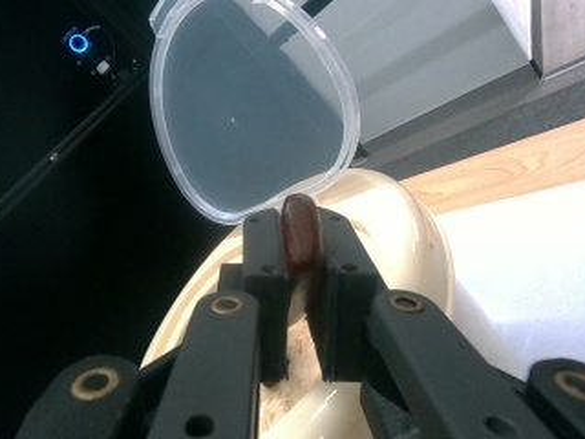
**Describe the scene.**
A black robotic gripper holds a small, glossy reddish-brown object above a cream-colored container. A clear plastic lid is beside the container, with a dark area on the left and a white and wooden surface on the right. A glowing blue ring is visible in the dark background.

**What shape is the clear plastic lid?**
Roughly round

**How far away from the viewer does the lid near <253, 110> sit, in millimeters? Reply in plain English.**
Approximately 223 mm.

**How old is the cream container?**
The photo doesn't show how old the container is, so I can't tell.

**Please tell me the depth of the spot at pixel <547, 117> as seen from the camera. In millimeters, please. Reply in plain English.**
It's 1493 mm away.

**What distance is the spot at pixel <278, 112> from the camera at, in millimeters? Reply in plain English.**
Estimated at 212 mm.

